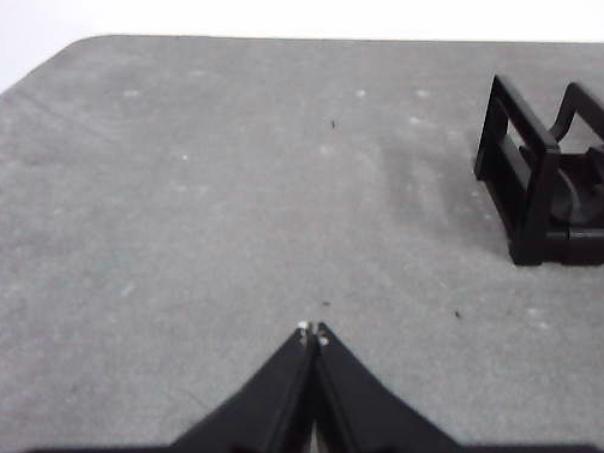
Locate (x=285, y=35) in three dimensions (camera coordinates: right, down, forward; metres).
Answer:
(-0.022, -0.255, 0.734)

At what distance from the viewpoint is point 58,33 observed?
2.432 ft

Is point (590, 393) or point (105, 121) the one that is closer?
point (590, 393)

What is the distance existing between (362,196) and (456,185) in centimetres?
7.4

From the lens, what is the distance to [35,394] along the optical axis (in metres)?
0.256

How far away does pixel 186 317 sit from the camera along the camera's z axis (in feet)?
0.975

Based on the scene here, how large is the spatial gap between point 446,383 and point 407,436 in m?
0.193

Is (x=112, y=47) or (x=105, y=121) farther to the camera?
(x=112, y=47)

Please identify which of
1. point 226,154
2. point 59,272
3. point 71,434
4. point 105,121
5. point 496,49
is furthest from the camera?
point 496,49

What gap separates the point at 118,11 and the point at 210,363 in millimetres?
607

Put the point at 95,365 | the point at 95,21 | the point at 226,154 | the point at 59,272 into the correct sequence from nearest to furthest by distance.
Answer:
the point at 95,365
the point at 59,272
the point at 226,154
the point at 95,21

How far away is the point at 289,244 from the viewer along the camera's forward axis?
35.1 centimetres

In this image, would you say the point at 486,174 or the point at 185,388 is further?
the point at 486,174

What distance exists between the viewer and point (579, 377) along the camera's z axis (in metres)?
0.262

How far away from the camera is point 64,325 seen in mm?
294

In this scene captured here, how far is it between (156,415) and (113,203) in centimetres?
19.1

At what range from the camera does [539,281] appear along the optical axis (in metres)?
0.321

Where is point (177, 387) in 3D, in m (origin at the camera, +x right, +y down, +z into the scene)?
(-0.059, 0.076, 0.259)

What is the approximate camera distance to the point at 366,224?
0.371 meters

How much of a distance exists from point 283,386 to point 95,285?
0.823 ft

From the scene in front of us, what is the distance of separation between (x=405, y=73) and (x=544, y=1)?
234mm

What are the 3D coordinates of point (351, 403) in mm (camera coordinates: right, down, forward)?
(8, 30, 91)

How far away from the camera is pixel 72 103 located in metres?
0.548
